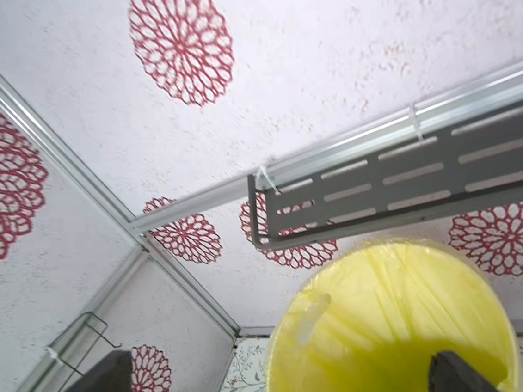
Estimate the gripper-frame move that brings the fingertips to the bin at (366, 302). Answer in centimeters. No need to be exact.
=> right by 13cm, down by 26cm, forward by 29cm
